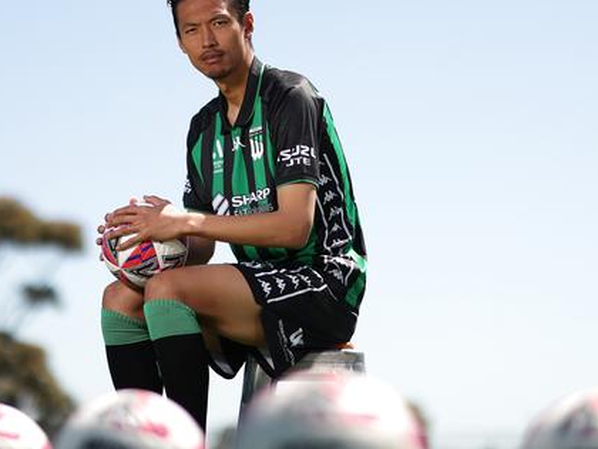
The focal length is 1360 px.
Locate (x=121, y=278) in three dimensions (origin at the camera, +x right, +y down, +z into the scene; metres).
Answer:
(-0.78, 0.24, 5.95)

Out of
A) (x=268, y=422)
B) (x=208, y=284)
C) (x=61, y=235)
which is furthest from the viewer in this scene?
(x=61, y=235)

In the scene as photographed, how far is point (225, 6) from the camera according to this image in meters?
6.08

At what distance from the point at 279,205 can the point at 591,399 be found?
6.69ft

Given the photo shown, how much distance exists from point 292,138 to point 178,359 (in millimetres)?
1107

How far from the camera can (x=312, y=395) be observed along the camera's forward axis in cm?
376

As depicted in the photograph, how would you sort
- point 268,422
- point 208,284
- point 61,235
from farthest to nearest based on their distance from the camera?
point 61,235 → point 208,284 → point 268,422

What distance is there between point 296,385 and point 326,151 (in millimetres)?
2396

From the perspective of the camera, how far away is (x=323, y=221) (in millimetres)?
6071

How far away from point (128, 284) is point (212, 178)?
74 centimetres

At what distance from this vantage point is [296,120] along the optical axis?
5.92m

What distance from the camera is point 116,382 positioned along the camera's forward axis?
599 centimetres

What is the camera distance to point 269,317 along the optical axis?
18.6 feet

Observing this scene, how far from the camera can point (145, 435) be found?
4095 millimetres

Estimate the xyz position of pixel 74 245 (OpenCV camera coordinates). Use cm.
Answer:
(-715, 68, 4333)

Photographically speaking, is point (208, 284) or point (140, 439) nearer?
point (140, 439)

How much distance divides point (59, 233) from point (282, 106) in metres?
38.2

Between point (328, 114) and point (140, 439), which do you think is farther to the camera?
point (328, 114)

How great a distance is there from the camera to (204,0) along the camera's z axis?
6056mm

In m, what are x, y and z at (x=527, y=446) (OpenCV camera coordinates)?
(0.68, 0.66, 4.07)

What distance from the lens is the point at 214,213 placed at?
21.1ft

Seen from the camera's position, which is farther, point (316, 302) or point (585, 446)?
point (316, 302)

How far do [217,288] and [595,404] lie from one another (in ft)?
6.48
